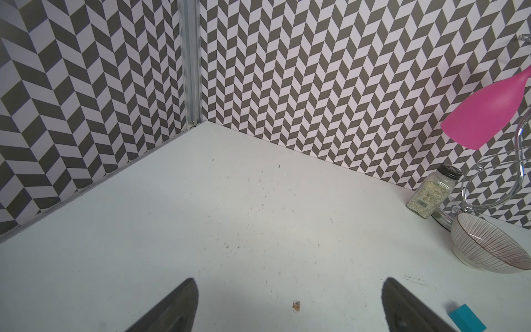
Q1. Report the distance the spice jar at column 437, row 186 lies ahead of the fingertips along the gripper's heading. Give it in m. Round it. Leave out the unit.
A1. 0.28

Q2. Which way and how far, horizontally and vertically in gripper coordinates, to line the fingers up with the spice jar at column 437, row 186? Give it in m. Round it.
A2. right by 0.32, then down by 0.09

